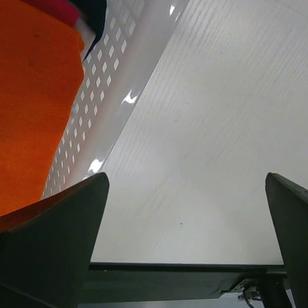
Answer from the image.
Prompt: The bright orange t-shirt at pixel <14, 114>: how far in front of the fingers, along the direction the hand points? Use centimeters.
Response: Something like 2.6 centimeters.

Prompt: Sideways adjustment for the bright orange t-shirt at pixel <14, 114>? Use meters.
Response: About 0.095 meters to the left, I think.

